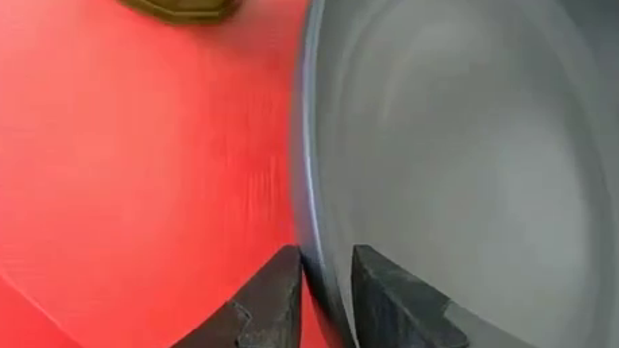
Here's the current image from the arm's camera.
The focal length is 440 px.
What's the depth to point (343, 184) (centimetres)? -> Maybe 13.4 centimetres.
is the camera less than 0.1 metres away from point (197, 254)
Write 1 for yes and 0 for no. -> 0
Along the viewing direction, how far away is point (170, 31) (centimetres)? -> 14.7 centimetres, roughly.
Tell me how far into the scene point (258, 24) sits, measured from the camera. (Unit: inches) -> 6.4 inches, roughly.
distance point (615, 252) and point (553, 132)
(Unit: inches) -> roughly 2.5 inches
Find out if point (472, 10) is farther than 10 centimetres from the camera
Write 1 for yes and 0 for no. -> 1
